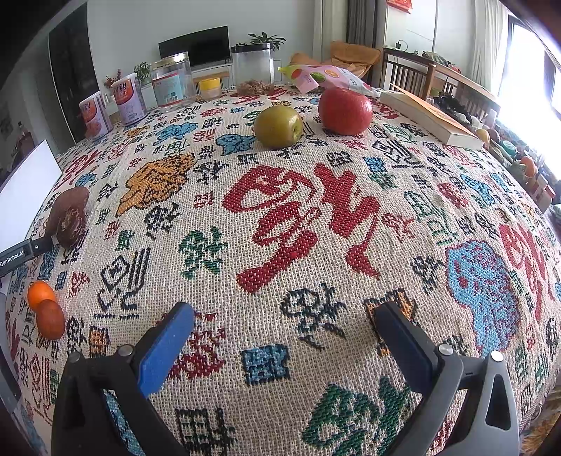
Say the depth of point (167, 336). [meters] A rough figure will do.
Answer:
Roughly 0.08 m.
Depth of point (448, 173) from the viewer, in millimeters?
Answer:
Roughly 199 mm.
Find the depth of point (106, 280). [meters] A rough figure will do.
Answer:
Roughly 0.12 m.
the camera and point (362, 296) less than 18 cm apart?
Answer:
Yep.
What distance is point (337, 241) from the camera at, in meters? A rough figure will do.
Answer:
Roughly 0.14 m.
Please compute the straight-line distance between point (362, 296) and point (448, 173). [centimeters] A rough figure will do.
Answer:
Roughly 21 cm.
